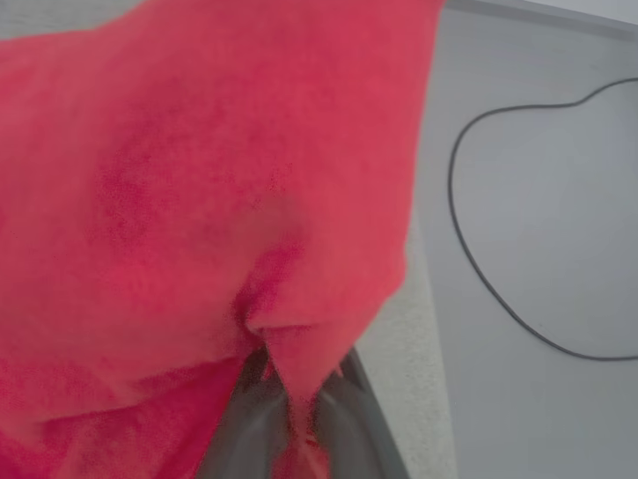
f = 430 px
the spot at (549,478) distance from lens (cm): 65
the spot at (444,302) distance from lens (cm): 66
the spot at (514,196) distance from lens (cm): 73
